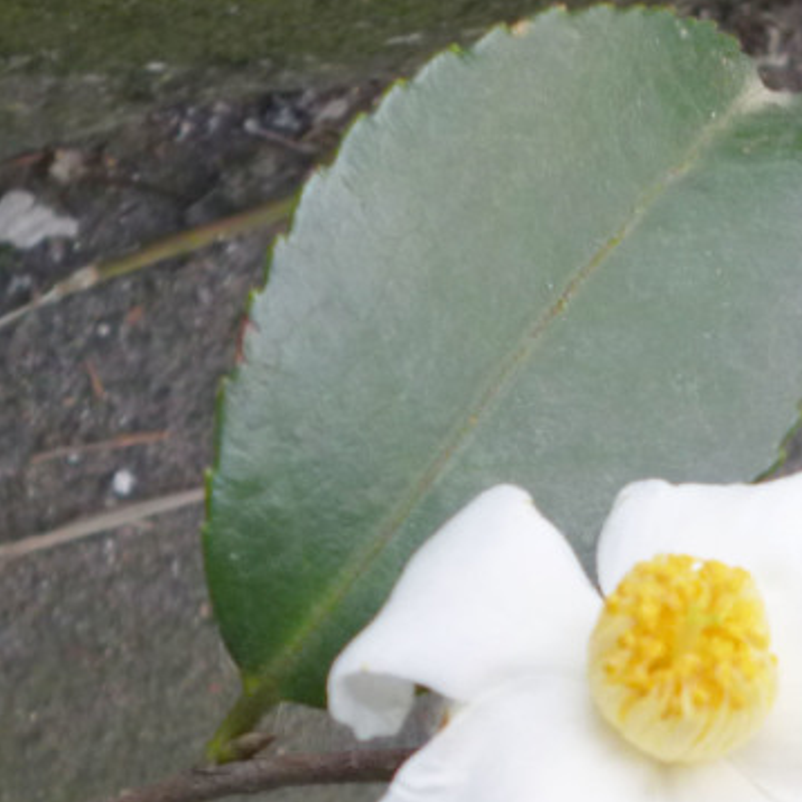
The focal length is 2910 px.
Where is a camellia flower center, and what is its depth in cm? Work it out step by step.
Pixel: (684, 659)
Endpoints: (677, 554), (688, 760)
Span in the image = sqrt((688 - 677)^2 + (760 - 554)^2) = 206 px
Physical span: about 1.7 cm
Distance from the camera = focal length * physical span / span in the image = 2910 * 1.7 / 206 = 24.0 cm
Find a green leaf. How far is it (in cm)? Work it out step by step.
Pixel: (514, 312)
Endpoints: (211, 581), (776, 92)
Span in the image = sqrt((776 - 211)^2 + (581 - 92)^2) = 747 px
Physical span: about 7.3 cm
Distance from the camera = focal length * physical span / span in the image = 2910 * 7.3 / 747 = 28.4 cm
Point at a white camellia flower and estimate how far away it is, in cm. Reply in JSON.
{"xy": [675, 742], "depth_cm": 24.8}
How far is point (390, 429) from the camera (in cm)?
28.0
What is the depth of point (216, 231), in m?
0.42
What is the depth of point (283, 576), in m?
0.28
